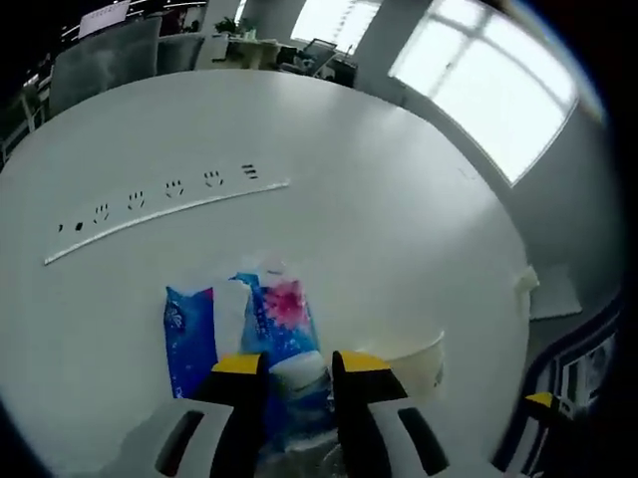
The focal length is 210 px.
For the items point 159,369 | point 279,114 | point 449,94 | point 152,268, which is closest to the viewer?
point 159,369

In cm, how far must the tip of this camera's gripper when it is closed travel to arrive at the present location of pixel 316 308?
3.6

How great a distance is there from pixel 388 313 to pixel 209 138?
0.283 meters

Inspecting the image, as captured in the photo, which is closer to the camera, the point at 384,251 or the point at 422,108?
the point at 384,251

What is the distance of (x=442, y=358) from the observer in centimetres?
16.6

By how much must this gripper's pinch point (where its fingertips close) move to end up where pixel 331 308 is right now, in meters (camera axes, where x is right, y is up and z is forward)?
(0.018, 0.006, 0.038)

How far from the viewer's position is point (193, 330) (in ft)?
0.367

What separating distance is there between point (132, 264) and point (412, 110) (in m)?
2.189

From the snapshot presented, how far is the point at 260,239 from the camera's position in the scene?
0.173m

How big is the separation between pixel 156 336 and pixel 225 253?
0.283 ft

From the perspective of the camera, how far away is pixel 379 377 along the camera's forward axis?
2.99 inches

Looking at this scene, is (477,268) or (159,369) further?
(477,268)

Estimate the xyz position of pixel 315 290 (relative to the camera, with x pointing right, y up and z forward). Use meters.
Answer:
(0.003, -0.031, 0.166)

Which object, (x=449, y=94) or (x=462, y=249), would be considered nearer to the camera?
(x=462, y=249)

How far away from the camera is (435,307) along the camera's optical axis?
195mm

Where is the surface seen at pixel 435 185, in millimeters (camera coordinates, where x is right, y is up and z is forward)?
(228, 121, 329)

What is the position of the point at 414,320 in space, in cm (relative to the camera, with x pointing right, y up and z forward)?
(9.9, -6.6, 18.0)

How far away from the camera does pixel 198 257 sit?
15.0 cm

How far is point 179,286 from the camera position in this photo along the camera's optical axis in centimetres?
13.4

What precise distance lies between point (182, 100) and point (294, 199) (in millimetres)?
319

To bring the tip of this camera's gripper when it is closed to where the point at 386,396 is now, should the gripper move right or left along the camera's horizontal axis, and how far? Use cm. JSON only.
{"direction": "right", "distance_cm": 3.0}

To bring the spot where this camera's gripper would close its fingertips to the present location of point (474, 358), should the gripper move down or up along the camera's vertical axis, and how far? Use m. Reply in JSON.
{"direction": "down", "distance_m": 0.082}

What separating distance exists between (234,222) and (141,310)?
109mm

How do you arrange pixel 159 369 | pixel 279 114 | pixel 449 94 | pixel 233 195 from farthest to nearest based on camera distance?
pixel 449 94 > pixel 279 114 > pixel 233 195 > pixel 159 369

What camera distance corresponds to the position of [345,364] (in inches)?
3.51

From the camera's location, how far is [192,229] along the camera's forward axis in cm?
15.8

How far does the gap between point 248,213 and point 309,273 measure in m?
0.076
